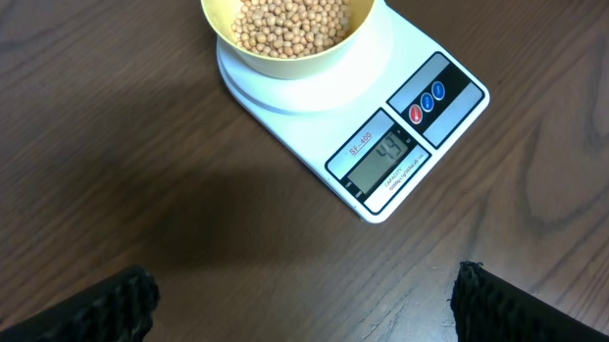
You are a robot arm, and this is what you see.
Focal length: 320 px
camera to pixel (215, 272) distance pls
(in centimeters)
Its depth is about 23.8 cm.
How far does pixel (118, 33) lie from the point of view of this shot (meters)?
0.300 m from the camera.
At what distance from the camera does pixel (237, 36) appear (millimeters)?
Roughly 235 mm from the viewpoint.
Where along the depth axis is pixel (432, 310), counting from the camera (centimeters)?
23.0 cm.
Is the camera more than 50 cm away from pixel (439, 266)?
Nope.
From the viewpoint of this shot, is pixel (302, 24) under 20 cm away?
Nope.
